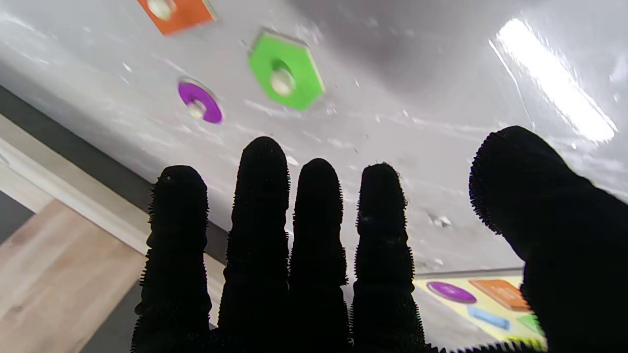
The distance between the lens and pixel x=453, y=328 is 41.0 centimeters.
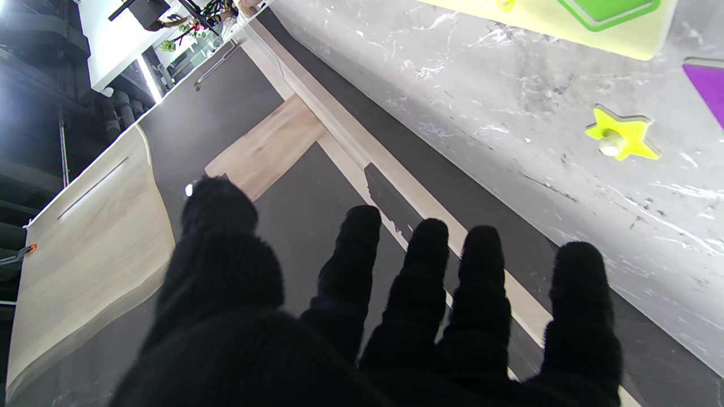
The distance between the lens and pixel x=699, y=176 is 15.7 centimeters.
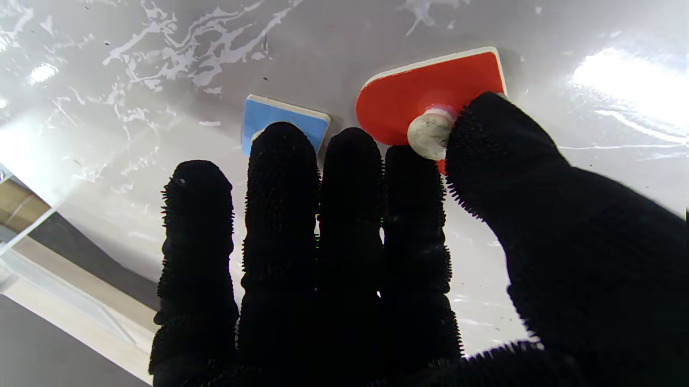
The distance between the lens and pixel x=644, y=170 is 7.7 centimeters.
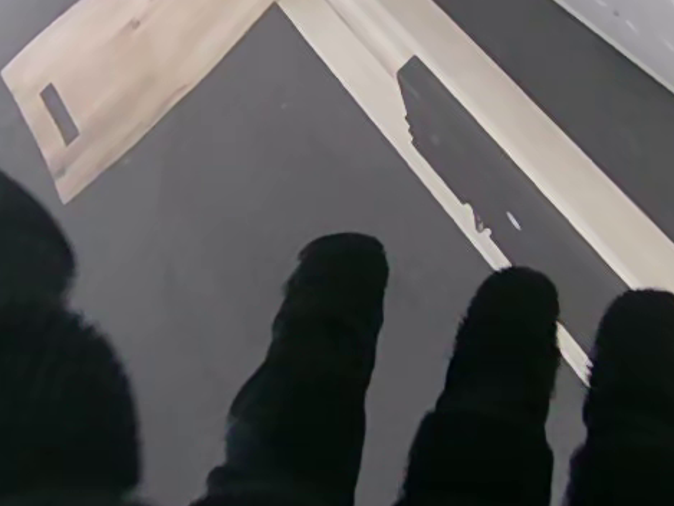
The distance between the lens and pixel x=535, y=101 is 48.7 centimeters.
